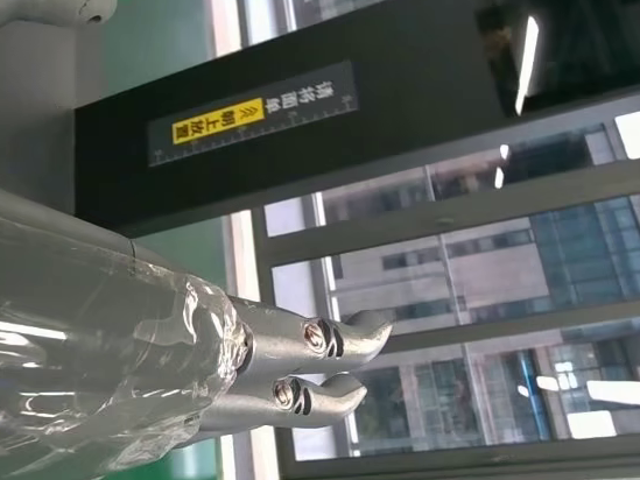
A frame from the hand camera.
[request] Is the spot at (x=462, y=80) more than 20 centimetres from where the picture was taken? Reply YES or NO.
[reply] YES
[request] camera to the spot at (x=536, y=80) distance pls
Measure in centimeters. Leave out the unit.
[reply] 37
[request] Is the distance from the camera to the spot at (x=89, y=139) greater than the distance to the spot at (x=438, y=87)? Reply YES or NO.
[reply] YES
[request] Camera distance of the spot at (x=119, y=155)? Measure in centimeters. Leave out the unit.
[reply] 46
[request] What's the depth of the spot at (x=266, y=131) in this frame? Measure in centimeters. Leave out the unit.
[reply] 42
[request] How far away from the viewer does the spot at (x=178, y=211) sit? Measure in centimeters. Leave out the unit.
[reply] 43
